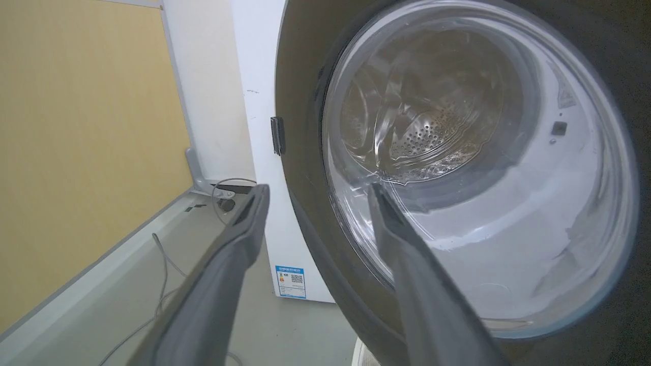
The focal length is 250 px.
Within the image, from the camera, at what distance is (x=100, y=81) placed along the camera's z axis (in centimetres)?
67.7

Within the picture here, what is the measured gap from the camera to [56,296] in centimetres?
61.9

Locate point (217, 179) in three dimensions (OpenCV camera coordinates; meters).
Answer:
(-0.489, 0.009, 1.148)

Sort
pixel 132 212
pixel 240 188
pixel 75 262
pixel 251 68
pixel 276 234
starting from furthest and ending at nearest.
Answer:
pixel 240 188 > pixel 132 212 > pixel 75 262 > pixel 276 234 > pixel 251 68

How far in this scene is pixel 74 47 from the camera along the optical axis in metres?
0.60

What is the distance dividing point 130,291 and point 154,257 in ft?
0.45

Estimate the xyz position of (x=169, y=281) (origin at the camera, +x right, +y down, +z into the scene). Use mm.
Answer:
(-462, 314, 736)

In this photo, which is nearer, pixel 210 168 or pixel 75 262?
pixel 75 262

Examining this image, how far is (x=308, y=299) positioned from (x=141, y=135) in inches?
29.98

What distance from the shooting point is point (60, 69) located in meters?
0.58

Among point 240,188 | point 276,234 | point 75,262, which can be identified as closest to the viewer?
point 276,234

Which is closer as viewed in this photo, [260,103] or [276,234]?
[260,103]

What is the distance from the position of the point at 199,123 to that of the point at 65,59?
1.552ft

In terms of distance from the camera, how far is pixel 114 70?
2.338ft

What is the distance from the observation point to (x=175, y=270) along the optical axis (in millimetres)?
775

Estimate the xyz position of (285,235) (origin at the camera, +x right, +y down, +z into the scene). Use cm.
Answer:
(-8.1, 12.5, 53.3)

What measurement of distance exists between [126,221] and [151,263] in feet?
0.53

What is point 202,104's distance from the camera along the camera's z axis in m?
0.99

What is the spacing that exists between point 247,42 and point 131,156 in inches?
26.91

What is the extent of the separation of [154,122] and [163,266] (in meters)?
0.50

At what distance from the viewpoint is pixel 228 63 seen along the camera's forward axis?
0.91 m

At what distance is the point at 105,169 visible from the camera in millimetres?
719

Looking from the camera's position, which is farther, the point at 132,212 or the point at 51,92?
the point at 132,212
